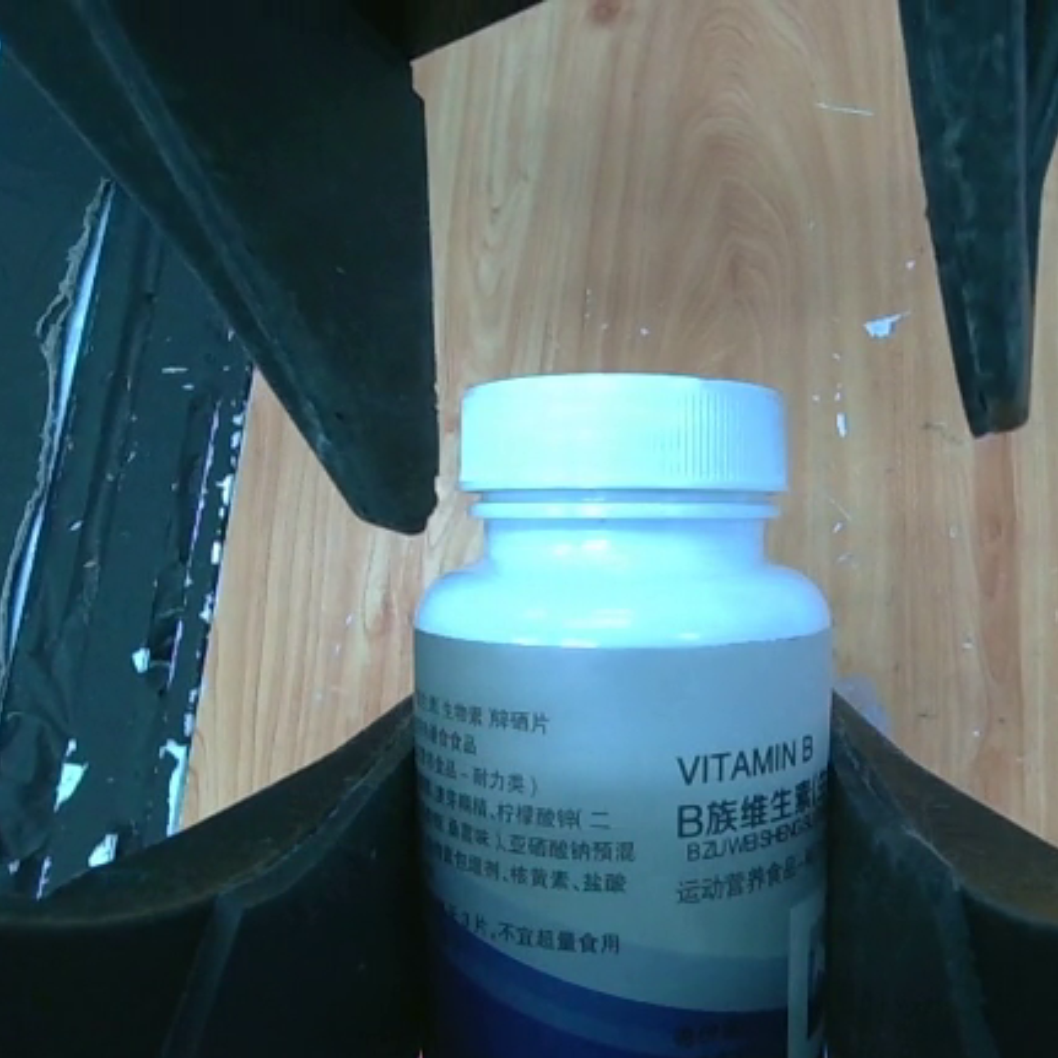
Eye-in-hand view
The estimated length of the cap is 36 mm.
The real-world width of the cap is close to 12 mm.
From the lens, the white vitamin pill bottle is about 93 mm away.
